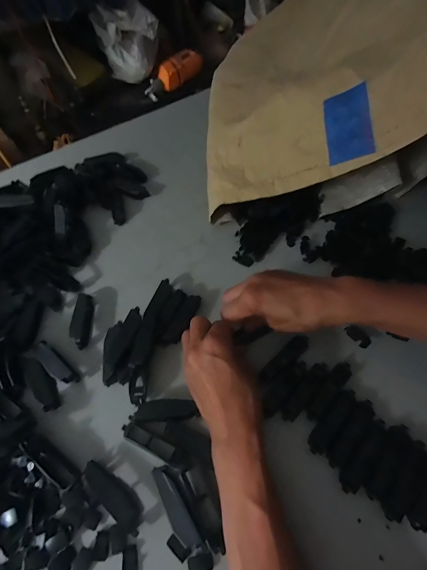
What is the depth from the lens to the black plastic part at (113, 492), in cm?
27.5
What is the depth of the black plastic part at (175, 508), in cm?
26.7
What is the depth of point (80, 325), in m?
0.365
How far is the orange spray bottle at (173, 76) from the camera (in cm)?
148.0
